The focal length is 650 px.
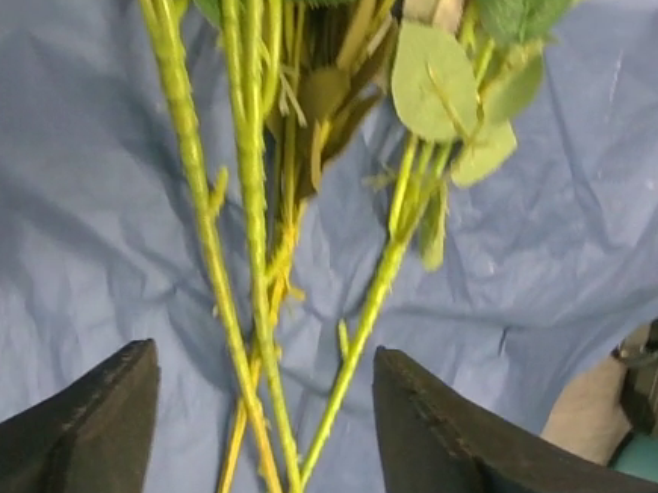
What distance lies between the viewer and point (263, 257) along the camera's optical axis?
192 millimetres

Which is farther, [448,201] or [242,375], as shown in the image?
[448,201]

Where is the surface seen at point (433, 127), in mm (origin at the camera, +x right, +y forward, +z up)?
(35, 230, 41)

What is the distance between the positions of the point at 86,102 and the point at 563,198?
21.4 centimetres

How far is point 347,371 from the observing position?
258 mm

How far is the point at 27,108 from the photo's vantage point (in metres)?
0.15

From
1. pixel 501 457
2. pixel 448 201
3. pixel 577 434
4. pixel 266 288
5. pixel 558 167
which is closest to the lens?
pixel 501 457

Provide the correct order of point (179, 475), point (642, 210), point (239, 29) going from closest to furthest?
point (239, 29)
point (179, 475)
point (642, 210)

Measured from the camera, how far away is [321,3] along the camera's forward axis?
170 millimetres

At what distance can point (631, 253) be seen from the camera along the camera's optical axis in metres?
0.33

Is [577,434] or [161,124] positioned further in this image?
[577,434]

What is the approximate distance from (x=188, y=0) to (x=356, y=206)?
0.10 metres

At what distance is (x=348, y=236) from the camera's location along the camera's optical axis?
0.24 metres

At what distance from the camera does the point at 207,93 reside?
0.596ft

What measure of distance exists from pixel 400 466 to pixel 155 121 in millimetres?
112

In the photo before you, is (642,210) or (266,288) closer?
(266,288)

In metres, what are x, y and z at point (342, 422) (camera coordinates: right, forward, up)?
(0.005, 0.285, -0.077)

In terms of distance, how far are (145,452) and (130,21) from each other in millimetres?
104

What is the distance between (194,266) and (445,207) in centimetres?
9.7

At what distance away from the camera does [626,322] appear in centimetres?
45.3

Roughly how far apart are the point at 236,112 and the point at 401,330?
148mm

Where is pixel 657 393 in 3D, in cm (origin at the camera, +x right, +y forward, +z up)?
(26.0, 53.7, -11.8)

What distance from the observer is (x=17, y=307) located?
162 mm
